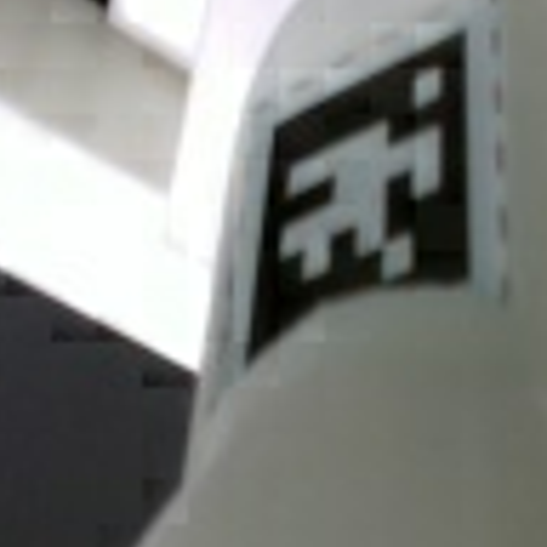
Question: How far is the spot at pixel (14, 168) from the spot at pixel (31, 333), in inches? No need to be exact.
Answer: 2 in

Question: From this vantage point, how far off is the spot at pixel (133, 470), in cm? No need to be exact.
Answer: 22 cm

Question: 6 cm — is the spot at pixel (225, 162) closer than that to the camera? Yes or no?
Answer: No

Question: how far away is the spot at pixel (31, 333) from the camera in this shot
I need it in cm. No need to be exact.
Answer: 21 cm

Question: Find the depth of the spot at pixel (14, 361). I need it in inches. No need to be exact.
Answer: 8 in

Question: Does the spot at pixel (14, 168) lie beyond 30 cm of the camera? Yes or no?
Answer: No

